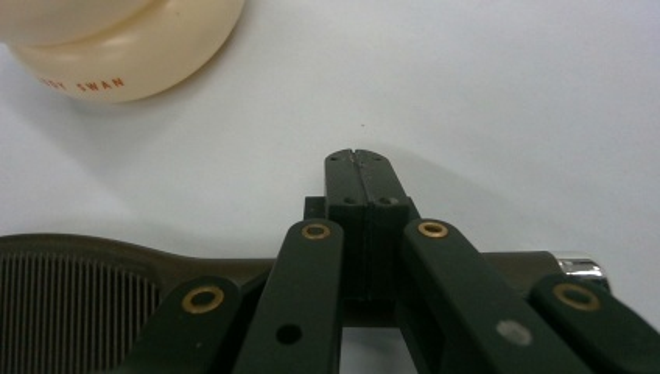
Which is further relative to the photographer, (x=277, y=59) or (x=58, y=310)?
(x=277, y=59)

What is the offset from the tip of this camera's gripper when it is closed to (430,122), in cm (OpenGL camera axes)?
(2.6, 2.9, -0.4)

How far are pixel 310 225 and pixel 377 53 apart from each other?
0.277ft

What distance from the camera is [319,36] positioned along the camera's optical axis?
0.139 meters

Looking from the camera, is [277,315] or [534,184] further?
[534,184]

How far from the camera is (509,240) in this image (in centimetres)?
9.7

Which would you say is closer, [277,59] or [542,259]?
[542,259]

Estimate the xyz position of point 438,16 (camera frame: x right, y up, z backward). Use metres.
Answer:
(0.042, 0.066, -0.131)

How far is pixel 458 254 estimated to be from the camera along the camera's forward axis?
2.55 inches

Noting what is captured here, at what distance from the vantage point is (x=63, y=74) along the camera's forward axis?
120 millimetres

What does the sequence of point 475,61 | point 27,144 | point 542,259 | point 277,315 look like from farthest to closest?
point 27,144 > point 475,61 > point 542,259 > point 277,315

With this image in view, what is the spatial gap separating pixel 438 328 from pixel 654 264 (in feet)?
0.229

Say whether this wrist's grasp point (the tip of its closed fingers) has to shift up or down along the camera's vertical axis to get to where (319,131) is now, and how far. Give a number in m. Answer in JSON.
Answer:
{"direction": "up", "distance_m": 0.026}

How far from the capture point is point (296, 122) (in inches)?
4.97

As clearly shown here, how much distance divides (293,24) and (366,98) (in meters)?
0.051

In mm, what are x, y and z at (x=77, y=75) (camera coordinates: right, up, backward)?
(-90, 39, -119)

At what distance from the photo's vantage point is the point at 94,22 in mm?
104

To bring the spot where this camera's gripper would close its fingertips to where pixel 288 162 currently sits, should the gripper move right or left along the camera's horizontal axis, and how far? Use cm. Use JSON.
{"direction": "left", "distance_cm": 2.3}

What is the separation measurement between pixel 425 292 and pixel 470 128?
70mm

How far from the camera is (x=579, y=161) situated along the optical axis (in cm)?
10.1

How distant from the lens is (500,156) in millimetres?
107

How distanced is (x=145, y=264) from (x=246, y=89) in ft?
0.252

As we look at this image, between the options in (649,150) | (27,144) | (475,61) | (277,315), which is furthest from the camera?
(27,144)

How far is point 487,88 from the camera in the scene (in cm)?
11.6

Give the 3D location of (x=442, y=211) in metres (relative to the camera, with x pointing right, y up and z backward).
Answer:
(0.035, -0.008, -0.104)

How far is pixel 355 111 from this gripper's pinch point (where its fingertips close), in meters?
0.035
